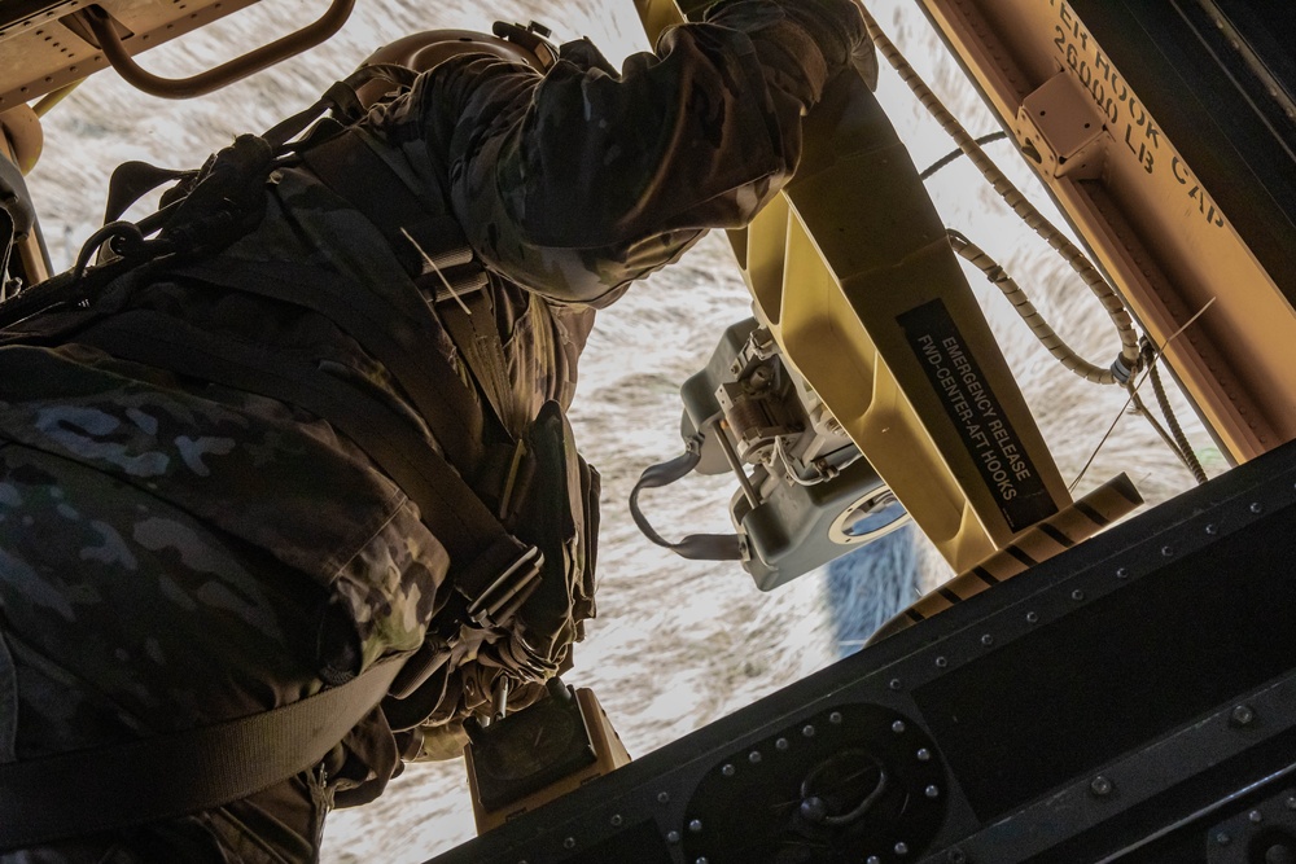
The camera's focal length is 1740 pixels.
Q: For my lab report, what is the width of the harness buckle located at <500, 580>?
[A] 0.10 metres [B] 0.05 metres [C] 0.18 metres [D] 0.32 metres
A: [B]
Q: Tell me which of the harness buckle located at <500, 580> and the gray machinery component located at <782, 461> sits nearer to the lens.
[A] the gray machinery component [B] the harness buckle
A: [B]
Q: Where along the depth axis is the soldier's helmet, counting from the camera?
[A] 3.18 metres [B] 1.84 metres
A: [B]
Q: The harness buckle located at <500, 580> — real length?
[A] 0.02 metres [B] 0.16 metres [C] 0.04 metres [D] 0.08 metres
A: [D]
